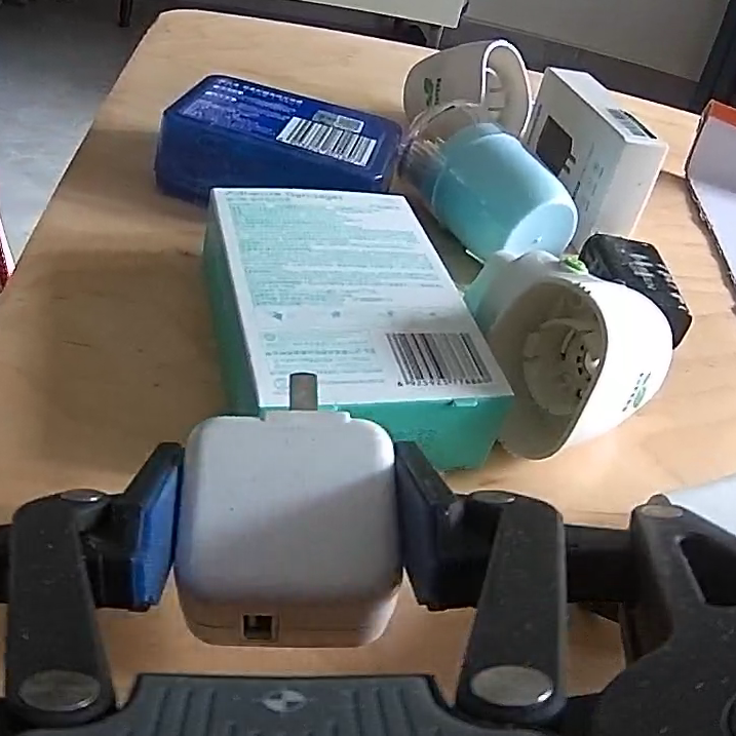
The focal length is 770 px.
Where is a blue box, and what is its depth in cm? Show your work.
Pixel: (227, 133)
Opposite edges: (161, 126), (388, 183)
Span in pixels = √((388 − 161)² + (183 − 126)²) = 234 px
True span ≈ 8.8 cm
Distance = focal length × true span / span in pixels = 770 × 8.8 / 234 = 29.0 cm
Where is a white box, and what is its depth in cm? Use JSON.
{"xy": [586, 139], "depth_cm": 30.7}
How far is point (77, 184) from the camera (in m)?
0.296
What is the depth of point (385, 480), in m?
0.128
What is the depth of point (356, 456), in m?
0.130
